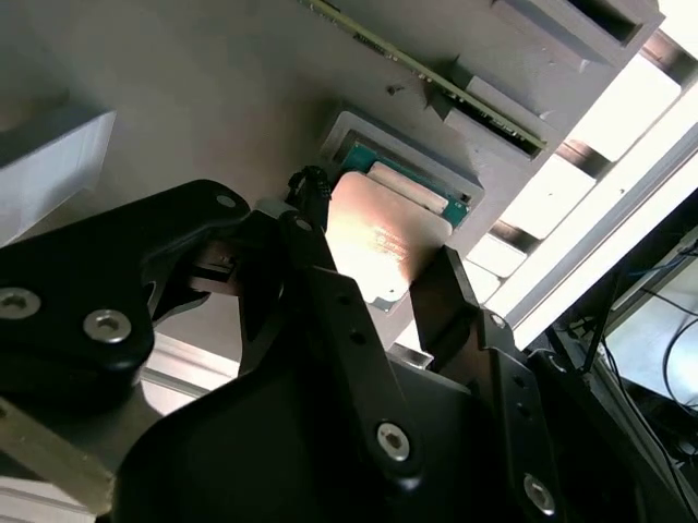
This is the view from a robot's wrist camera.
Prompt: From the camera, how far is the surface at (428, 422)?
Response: Approx. 79 millimetres.

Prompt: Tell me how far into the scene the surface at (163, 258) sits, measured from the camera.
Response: Approx. 89 millimetres.

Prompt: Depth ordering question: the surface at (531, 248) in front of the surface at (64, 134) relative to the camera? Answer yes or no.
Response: No.

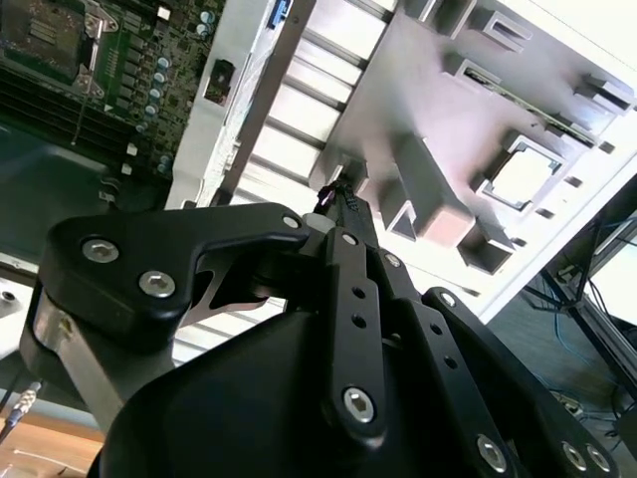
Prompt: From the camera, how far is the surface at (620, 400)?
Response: Approx. 1860 millimetres.

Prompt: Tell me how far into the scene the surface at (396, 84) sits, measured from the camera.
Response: Approx. 333 millimetres.

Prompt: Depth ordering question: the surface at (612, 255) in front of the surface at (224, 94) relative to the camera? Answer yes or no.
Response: No.

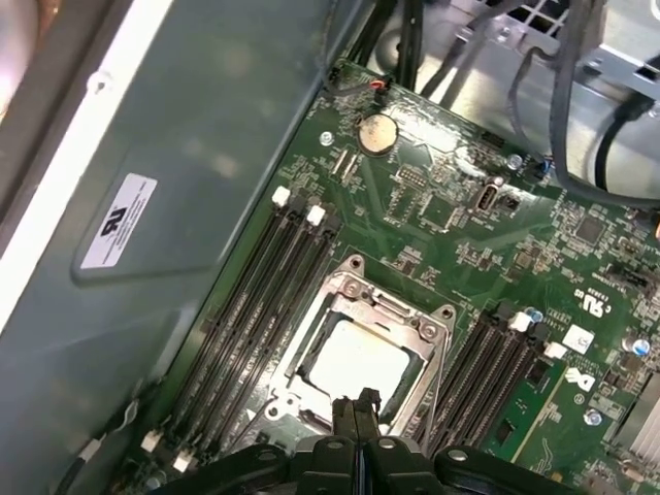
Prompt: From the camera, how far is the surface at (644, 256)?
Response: Approx. 213 millimetres.

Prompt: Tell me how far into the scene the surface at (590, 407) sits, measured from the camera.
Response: Approx. 215 millimetres.

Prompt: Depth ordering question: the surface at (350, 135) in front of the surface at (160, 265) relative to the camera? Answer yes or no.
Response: No.

